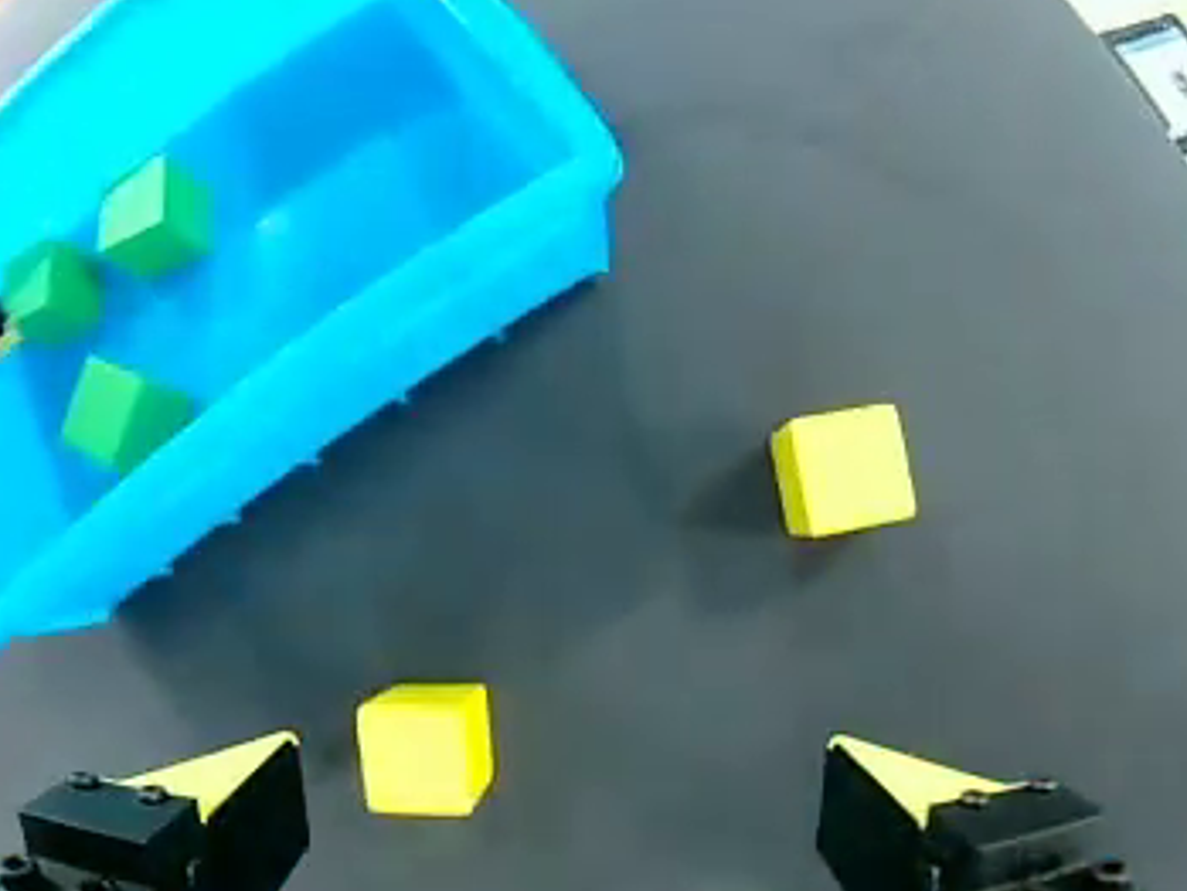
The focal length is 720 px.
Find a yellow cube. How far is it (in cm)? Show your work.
Location: (841, 457)
Endpoints: (831, 414), (854, 528)
Size in the image = √((854 - 831)² + (528 - 414)²) = 116 px
Actual size ≈ 2.9 cm
Depth = focal length · actual size / size in the image = 720 · 2.9 / 116 = 18.0 cm
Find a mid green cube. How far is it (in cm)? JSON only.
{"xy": [56, 300], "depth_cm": 20.2}
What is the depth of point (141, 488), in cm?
14.8
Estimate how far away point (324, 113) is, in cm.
22.4
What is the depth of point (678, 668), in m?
0.204
